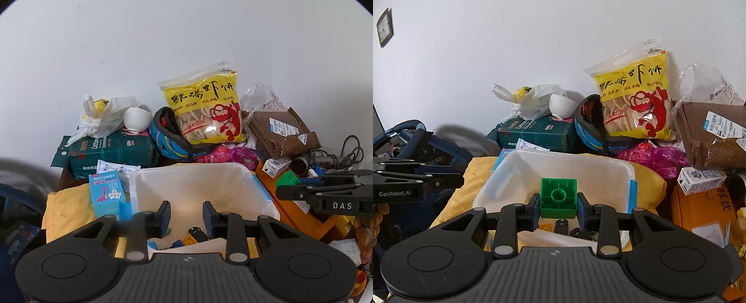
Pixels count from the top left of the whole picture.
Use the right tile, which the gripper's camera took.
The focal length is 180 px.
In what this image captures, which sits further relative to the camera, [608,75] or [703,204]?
[608,75]

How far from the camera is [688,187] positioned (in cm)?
28.2

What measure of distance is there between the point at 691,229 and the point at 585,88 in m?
0.551

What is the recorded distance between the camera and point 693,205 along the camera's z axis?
274 millimetres

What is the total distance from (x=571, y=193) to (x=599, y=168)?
9.50 inches

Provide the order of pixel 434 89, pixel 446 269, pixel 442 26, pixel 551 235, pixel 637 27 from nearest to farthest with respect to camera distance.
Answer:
pixel 446 269
pixel 551 235
pixel 637 27
pixel 442 26
pixel 434 89

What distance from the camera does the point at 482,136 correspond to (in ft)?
3.179

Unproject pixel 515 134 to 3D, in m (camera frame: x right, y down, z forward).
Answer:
(-0.149, -0.058, 0.597)

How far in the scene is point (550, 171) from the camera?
1.345 feet

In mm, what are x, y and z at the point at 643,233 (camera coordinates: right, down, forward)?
(35, 34, 63)

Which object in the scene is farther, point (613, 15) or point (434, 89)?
point (434, 89)

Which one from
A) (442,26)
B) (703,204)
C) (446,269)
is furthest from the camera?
(442,26)

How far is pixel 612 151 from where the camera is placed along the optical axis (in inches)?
20.39

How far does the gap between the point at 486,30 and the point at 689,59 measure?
0.755 meters

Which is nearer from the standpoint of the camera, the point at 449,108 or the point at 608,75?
the point at 608,75

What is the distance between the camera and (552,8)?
1.516ft

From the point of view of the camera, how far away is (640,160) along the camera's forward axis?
1.456 feet

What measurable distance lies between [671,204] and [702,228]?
0.160m

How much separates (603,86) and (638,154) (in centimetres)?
24.4

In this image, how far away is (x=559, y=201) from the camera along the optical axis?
0.120 meters

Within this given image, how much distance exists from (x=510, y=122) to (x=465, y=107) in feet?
1.323

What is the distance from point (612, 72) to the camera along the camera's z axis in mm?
527

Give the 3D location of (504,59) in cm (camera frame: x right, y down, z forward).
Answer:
(-22.4, -37.6, 64.0)
